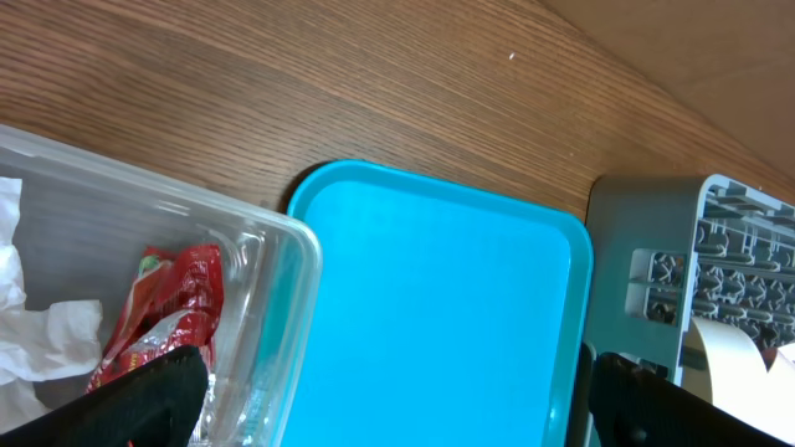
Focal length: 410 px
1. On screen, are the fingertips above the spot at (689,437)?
yes
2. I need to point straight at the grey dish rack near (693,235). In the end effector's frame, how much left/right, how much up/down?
0.244 m to the right and 0.081 m down
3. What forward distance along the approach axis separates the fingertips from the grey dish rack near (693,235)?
0.223 m
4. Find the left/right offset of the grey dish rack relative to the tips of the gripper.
0.244 m to the right
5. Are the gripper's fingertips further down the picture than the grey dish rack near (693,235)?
yes
